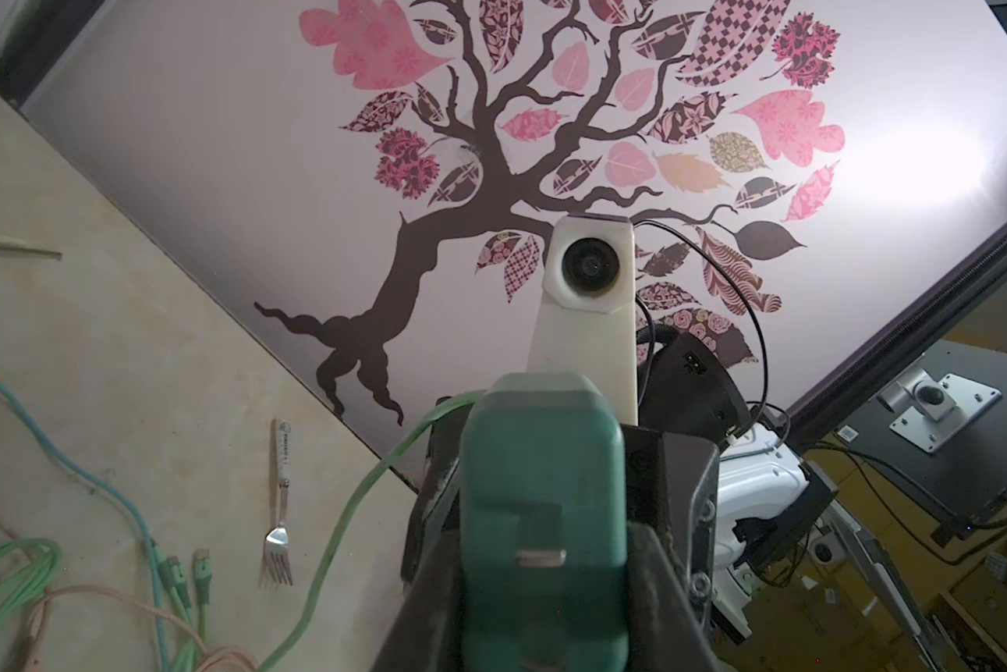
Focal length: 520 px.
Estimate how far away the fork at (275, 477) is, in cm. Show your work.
Physical size ≈ 16.7 cm
Edges: (275, 418), (277, 583)
Size in the image = sqrt((277 - 275)^2 + (583 - 418)^2) = 165 px
Distance = focal length * physical size / size in the image = 520 * 16.7 / 165 = 52.6 cm
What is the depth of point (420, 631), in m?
0.068
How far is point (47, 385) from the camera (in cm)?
41.3
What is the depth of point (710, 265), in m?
0.715
